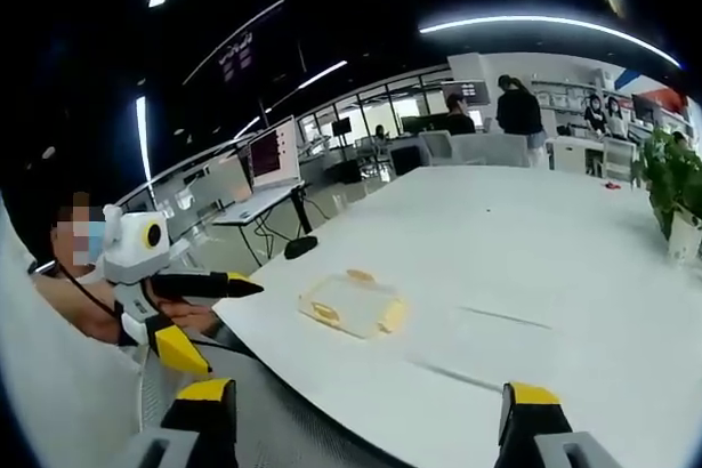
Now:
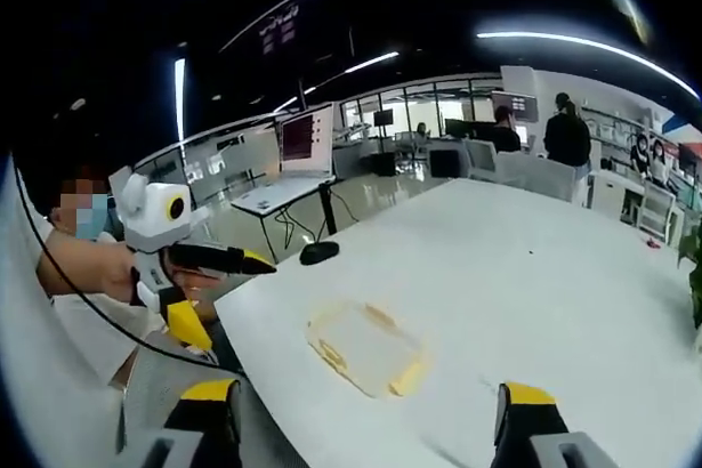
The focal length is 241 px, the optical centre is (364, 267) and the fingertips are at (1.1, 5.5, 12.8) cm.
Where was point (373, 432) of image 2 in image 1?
[371, 365]
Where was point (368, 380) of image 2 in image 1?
[358, 326]
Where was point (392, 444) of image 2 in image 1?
[389, 371]
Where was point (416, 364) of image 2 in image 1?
[398, 306]
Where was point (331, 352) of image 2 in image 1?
[324, 309]
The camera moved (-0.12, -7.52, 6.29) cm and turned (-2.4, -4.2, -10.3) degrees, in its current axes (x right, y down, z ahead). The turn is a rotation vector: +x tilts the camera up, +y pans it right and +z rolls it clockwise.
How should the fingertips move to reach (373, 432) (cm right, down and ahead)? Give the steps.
In image 1: (371, 365)
Lens distortion: too large to triangulate
Depth ~ 22.8 cm
Right of the camera ~ 1.1 cm
Down from the camera ~ 18.8 cm
Offset = (right, down, depth) - fingertips = (1.1, 18.8, 22.8) - (1.1, 5.5, 12.8) = (0.0, 13.3, 10.0) cm
Between the fingers? no
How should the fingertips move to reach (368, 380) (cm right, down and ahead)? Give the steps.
In image 1: (358, 326)
Lens distortion: too large to triangulate
Depth ~ 29.0 cm
Right of the camera ~ 0.5 cm
Down from the camera ~ 14.8 cm
Offset = (right, down, depth) - fingertips = (0.5, 14.8, 29.0) - (1.1, 5.5, 12.8) = (-0.6, 9.3, 16.2) cm
Between the fingers? no
